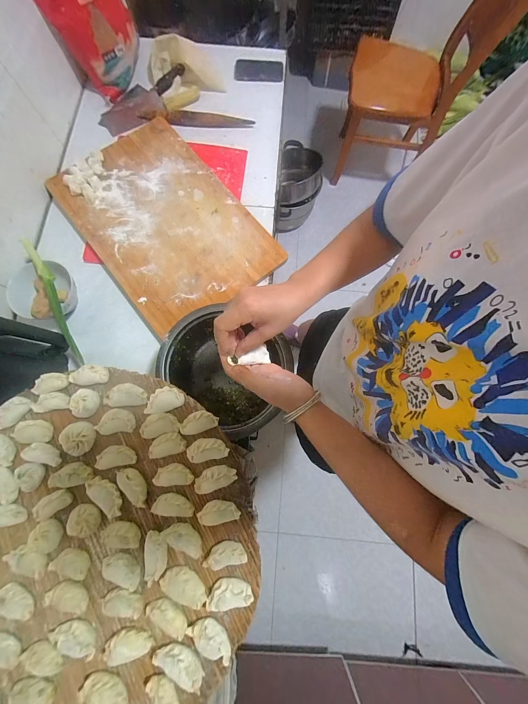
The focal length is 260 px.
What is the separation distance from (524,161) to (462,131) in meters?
0.086

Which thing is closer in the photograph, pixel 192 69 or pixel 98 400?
pixel 98 400

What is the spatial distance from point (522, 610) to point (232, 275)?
642 mm

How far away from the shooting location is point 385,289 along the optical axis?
1.042 ft

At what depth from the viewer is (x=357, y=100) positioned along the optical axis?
1.191 m

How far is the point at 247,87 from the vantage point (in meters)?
0.833

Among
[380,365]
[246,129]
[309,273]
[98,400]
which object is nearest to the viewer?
[380,365]

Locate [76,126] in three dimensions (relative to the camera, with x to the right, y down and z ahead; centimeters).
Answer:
(-56.6, -67.9, 78.5)

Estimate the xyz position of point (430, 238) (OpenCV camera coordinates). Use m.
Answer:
(0.160, -0.110, 0.255)

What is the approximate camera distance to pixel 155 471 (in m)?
0.408

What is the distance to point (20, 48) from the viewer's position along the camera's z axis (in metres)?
0.653

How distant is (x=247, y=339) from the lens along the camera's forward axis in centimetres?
33.3

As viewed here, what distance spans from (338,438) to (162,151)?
2.825ft

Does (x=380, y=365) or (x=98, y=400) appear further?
(x=98, y=400)

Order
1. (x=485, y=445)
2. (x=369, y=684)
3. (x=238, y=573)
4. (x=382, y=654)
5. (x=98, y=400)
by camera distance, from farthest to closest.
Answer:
(x=382, y=654) → (x=369, y=684) → (x=98, y=400) → (x=238, y=573) → (x=485, y=445)

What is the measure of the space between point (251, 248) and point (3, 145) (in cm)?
62.6

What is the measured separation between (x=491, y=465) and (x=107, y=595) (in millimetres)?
488

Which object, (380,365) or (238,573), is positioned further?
(238,573)

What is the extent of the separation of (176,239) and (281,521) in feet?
3.987

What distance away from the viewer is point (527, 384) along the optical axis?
0.171 m

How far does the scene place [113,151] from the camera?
0.731 m

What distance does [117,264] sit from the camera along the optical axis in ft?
2.125

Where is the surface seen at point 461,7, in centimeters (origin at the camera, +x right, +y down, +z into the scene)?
(116.0, -202.6, 155.8)
